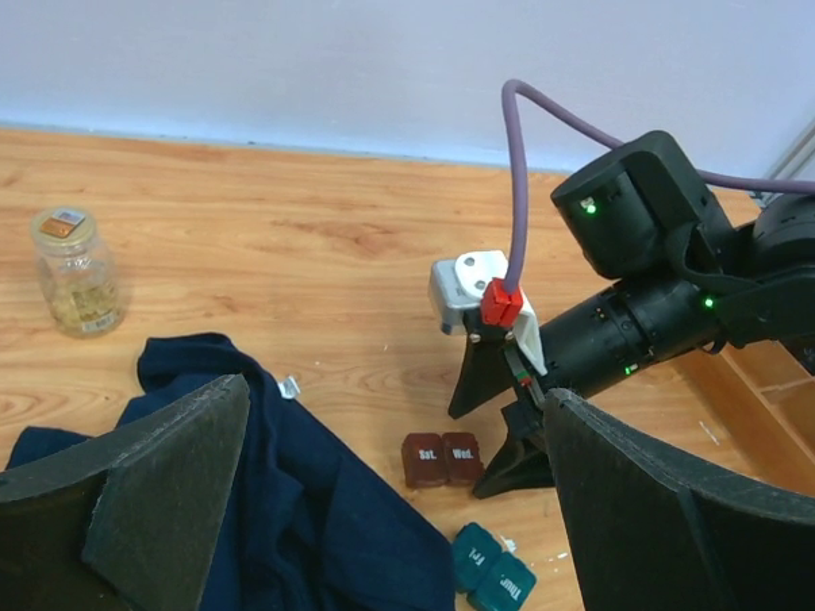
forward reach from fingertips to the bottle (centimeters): 18.3
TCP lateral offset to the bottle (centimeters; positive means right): -22.7
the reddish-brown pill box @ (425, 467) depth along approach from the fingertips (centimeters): 9.0
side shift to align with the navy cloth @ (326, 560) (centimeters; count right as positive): -4.0
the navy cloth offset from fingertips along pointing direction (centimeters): 1.0
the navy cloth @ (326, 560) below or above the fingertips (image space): below
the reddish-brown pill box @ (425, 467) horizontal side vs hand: right
